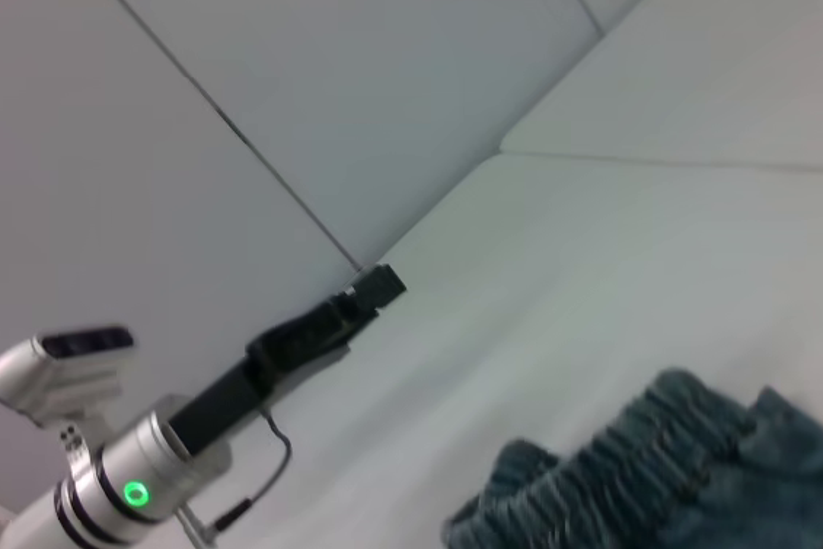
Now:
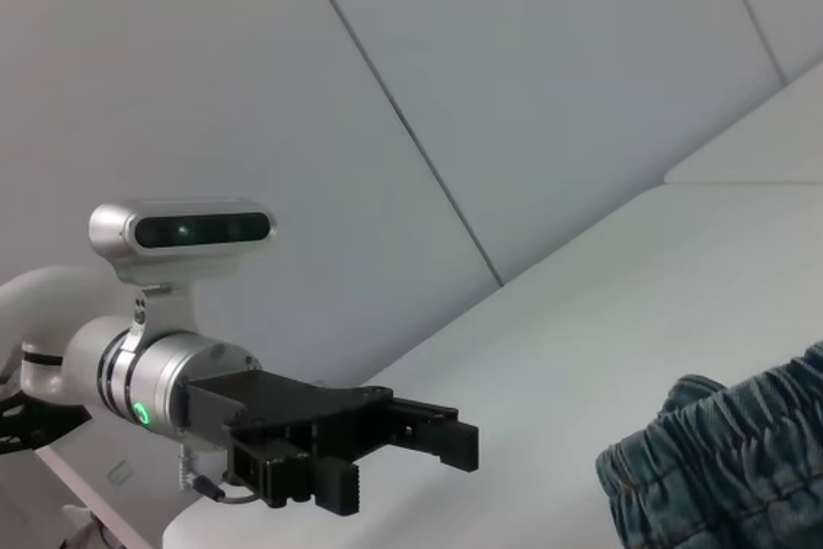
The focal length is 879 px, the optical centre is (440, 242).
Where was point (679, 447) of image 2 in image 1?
[500, 537]
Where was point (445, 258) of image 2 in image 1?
[301, 258]
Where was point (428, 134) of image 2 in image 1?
[264, 141]
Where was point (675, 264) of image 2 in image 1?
[514, 250]
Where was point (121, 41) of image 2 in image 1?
out of view
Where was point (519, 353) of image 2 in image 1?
[382, 355]
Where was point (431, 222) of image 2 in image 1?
[282, 225]
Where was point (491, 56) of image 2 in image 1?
[315, 52]
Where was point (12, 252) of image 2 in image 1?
out of view
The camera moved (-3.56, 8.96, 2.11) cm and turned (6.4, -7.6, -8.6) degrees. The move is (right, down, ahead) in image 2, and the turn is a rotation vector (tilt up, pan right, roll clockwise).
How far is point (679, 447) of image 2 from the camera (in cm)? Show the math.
In image 1: (500, 537)
Lens distortion: small
Corrected for the turn = (500, 537) rotated by (-6.4, 7.6, 8.6) degrees = (568, 671)
Parallax in y = 671 − 447 = 224 px
Pixels from centre = 671 − 242 = 429 px
Depth = (focal length × move down − pixels from centre × move ahead) / parallax = (879 × 8.96 − 429 × 2.11) / 224 = (7875.84 − 905.19) / 224 = 6970.65 / 224 = 31.1 cm
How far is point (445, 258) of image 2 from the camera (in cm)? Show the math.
In image 1: (301, 258)
Lens distortion: small
Corrected for the turn = (301, 258) rotated by (-6.4, 7.6, 8.6) degrees = (410, 344)
Parallax in y = 344 − 258 = 86 px
Pixels from centre = 344 − 242 = 102 px
Depth = (focal length × move down − pixels from centre × move ahead) / parallax = (879 × 8.96 − 102 × 2.11) / 86 = (7875.84 − 215.22) / 86 = 7660.62 / 86 = 89.1 cm
